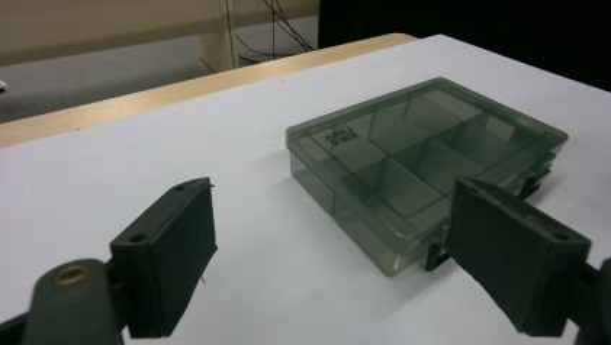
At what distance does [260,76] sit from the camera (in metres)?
0.483

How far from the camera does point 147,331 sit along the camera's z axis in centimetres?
6.9

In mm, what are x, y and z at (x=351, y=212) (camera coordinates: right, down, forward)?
(31, 26, 208)

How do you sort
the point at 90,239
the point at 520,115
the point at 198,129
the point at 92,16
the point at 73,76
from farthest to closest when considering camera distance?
the point at 73,76, the point at 92,16, the point at 198,129, the point at 520,115, the point at 90,239

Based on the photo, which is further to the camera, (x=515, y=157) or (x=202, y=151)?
(x=202, y=151)

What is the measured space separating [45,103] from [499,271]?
2.156 meters

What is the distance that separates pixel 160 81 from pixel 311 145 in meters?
1.923

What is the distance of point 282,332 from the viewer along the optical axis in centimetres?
18.0

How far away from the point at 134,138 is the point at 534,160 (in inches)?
14.06

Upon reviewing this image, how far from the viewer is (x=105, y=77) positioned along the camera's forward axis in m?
1.906

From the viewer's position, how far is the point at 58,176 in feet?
0.887

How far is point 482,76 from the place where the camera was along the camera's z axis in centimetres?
45.6

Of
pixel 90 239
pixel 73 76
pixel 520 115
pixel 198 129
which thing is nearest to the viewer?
pixel 90 239

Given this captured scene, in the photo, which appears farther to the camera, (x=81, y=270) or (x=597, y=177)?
(x=597, y=177)

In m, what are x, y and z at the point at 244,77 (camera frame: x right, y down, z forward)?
(-0.093, -0.145, 0.479)

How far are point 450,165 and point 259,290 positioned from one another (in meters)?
0.173

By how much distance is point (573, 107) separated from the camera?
1.276 ft

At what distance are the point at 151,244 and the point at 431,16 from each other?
4.154ft

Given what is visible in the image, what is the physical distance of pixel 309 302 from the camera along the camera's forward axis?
0.194 meters

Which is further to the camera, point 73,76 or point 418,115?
point 73,76

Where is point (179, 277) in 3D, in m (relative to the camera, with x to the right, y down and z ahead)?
(-0.030, 0.025, 0.075)

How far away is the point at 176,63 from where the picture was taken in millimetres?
2085

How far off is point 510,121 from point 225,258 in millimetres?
271
